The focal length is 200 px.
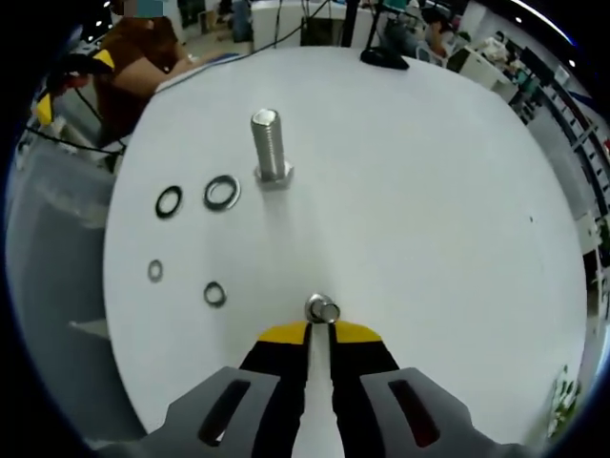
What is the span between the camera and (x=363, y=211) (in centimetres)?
16.3

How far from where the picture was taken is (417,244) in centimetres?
15.5

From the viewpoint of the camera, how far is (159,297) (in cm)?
12.7

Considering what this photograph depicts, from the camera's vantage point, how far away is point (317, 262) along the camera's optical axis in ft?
0.479

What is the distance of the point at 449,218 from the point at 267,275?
17.6 centimetres

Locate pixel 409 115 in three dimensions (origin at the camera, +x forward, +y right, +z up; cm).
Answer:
(22.0, 13.3, 16.0)

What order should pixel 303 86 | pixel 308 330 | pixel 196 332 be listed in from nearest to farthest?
pixel 308 330 → pixel 196 332 → pixel 303 86

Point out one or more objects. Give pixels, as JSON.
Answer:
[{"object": "small bolt", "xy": [323, 307]}]

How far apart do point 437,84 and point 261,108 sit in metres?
0.389

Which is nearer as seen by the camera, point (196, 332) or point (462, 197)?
point (196, 332)

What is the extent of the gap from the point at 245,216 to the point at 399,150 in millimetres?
171

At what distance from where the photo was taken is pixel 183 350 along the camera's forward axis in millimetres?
115

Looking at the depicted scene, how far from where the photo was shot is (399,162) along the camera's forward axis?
18.5 centimetres

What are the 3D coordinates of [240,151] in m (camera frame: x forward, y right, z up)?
(0.179, -0.071, 0.081)

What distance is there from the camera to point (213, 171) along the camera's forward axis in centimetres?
17.0

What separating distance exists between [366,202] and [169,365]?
0.220 metres

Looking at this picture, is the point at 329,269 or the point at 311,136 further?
the point at 311,136

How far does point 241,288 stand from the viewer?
0.447 feet
